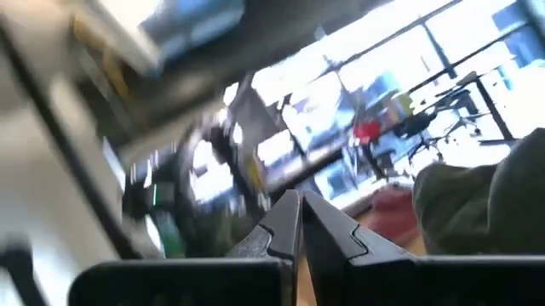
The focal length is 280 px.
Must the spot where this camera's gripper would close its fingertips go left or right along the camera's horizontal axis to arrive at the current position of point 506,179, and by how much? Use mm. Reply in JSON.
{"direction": "right", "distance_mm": 219}

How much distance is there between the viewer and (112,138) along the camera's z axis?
153.03 inches

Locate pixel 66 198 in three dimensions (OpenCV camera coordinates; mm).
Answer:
(-2408, 509, 3123)

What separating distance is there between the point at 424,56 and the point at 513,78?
102.5 centimetres

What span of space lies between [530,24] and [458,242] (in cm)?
427.2

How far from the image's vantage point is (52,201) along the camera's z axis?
9.832 feet

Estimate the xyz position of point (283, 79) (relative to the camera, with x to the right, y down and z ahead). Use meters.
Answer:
(0.099, -1.011, 3.720)

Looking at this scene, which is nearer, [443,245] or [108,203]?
[443,245]

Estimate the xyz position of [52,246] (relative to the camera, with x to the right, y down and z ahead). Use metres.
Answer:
(-2.356, 0.975, 2.857)

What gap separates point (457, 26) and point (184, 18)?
3477mm

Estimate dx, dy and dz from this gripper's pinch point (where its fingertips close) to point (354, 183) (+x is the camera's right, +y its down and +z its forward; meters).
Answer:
(0.967, 0.345, 3.343)

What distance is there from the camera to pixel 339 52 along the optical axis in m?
3.599

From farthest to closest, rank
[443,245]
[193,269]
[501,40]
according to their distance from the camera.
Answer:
[501,40] → [443,245] → [193,269]

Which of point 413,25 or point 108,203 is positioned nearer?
point 108,203

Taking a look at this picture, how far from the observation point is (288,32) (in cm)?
379.0

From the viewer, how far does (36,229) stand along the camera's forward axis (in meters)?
2.790

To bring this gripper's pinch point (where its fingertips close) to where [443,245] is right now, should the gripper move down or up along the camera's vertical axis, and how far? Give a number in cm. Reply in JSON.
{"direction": "down", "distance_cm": 8.8}

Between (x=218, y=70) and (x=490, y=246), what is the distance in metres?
4.028

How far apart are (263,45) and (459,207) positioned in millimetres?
3899

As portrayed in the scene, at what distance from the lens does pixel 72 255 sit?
2.980 meters

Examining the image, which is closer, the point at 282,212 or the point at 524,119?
the point at 282,212

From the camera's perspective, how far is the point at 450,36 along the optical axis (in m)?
3.355

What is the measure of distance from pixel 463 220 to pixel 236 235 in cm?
36.6

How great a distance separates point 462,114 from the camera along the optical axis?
3617mm

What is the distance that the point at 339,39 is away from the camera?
11.817 feet

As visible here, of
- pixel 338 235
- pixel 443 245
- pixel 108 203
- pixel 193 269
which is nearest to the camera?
pixel 193 269

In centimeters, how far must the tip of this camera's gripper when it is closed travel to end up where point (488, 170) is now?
33.6
